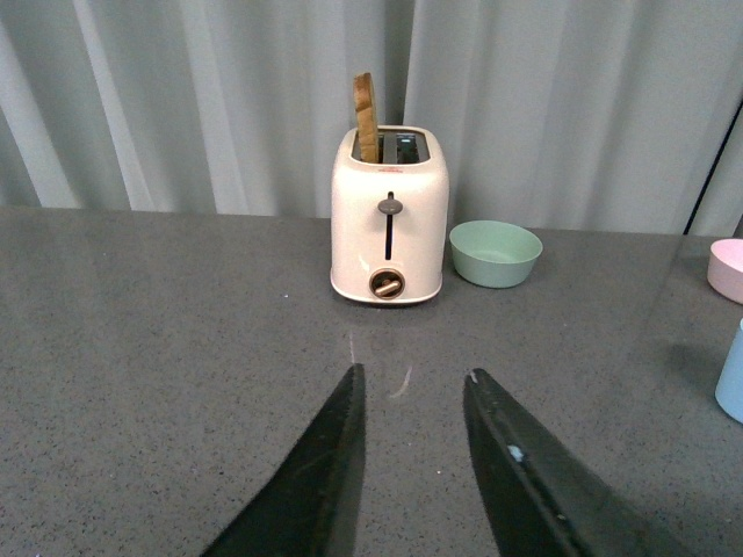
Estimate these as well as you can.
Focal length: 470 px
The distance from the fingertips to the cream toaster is 362 millimetres.
